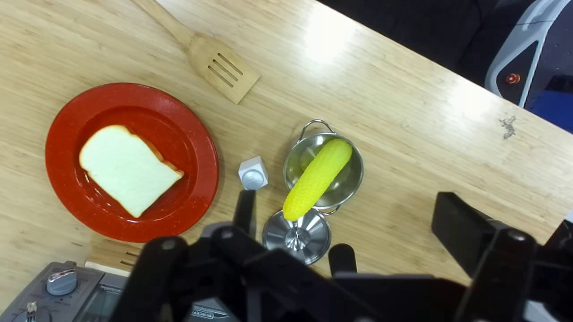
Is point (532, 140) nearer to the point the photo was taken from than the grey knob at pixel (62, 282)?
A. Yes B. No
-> B
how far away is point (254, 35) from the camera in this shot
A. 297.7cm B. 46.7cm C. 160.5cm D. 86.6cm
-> B
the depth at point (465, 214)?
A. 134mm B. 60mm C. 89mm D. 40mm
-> A
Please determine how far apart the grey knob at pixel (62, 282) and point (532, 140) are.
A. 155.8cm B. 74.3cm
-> B
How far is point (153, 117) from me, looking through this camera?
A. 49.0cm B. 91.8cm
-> A
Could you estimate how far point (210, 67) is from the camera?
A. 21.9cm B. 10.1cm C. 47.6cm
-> C
